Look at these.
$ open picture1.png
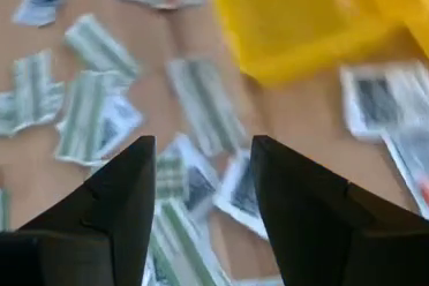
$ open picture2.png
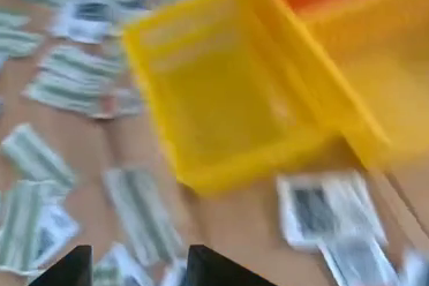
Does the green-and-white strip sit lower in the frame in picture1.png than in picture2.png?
no

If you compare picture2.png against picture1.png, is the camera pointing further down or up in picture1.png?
down

